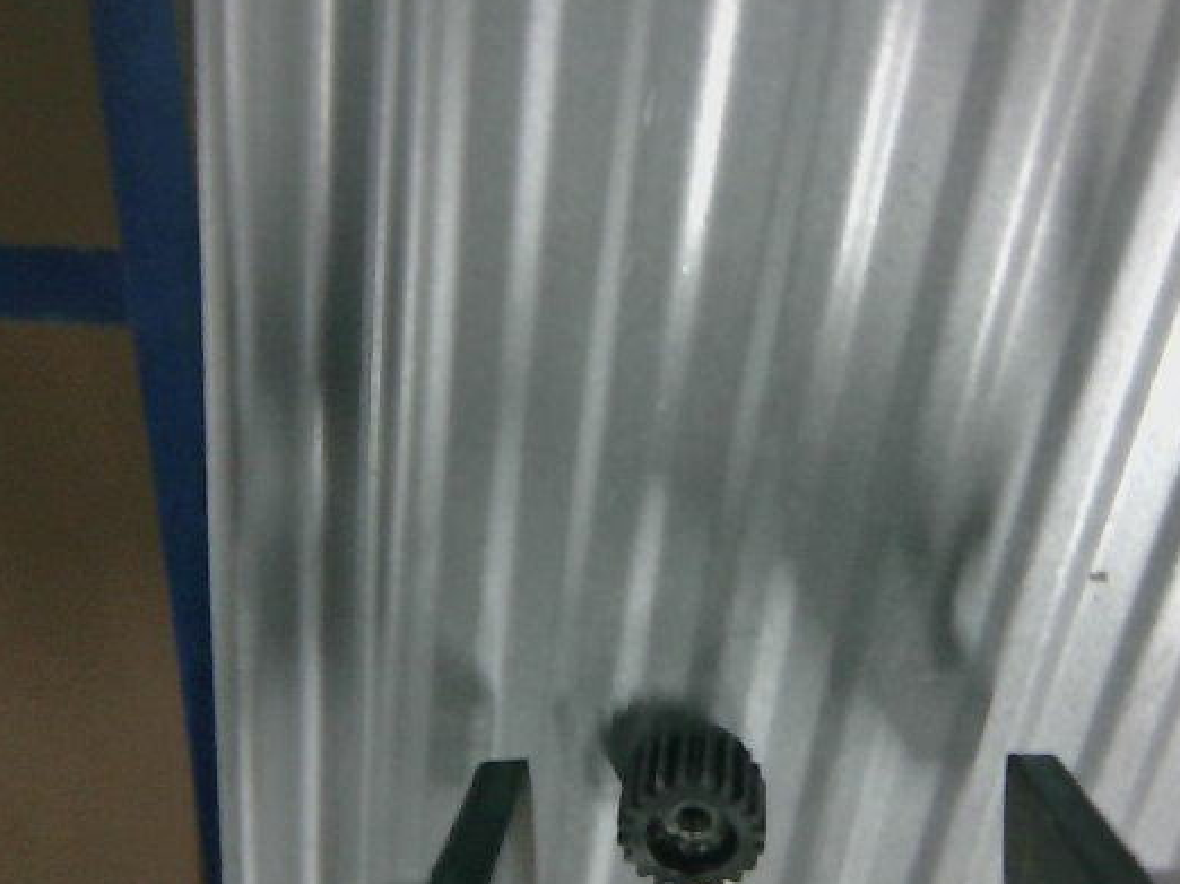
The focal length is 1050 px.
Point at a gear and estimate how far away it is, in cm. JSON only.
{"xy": [690, 810], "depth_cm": 15.3}
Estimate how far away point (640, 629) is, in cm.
15.1
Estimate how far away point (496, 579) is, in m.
0.148
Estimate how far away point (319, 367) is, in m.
0.134
